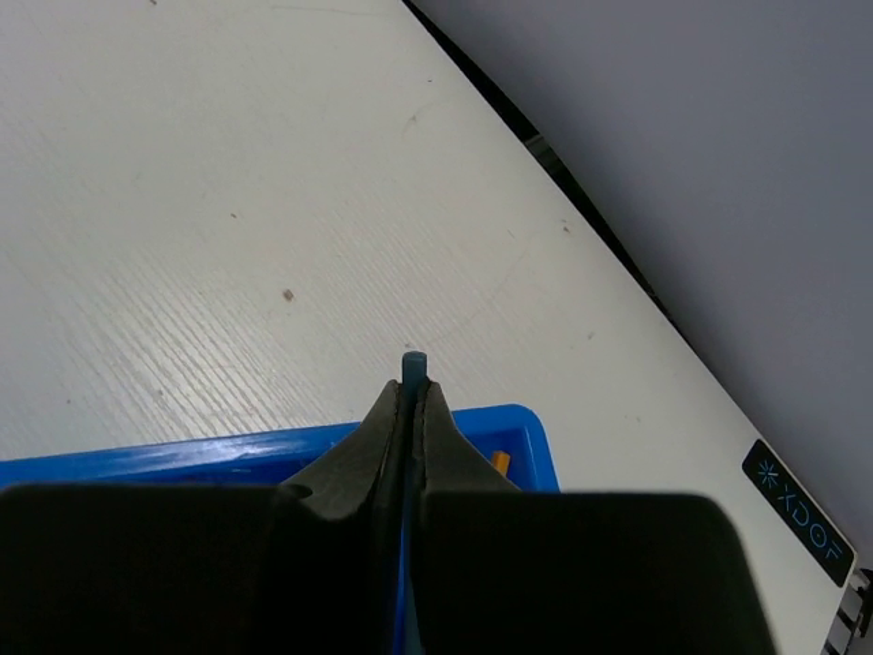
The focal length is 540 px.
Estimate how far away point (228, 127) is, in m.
0.317
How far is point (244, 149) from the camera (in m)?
0.317
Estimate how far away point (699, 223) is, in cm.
36.2
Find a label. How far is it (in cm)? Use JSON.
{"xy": [798, 512], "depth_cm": 38.3}
